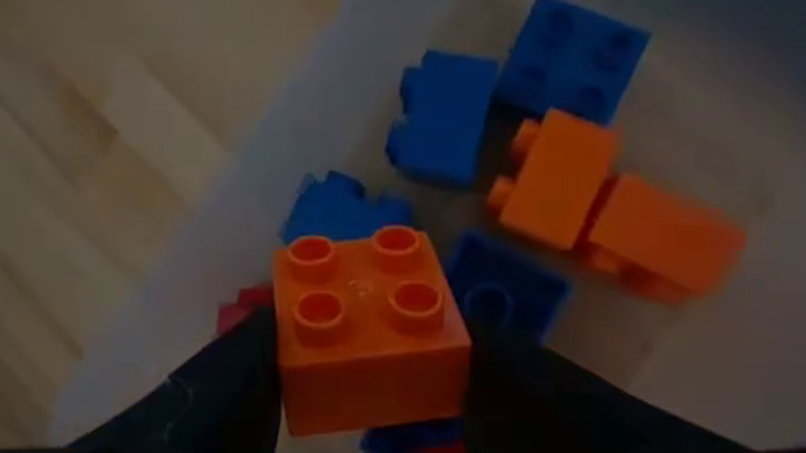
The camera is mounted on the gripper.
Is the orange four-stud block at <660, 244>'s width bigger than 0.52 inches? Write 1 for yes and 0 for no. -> 1
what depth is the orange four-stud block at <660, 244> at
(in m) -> 0.136 metres.
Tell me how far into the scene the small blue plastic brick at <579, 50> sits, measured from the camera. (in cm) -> 14.9 centimetres.
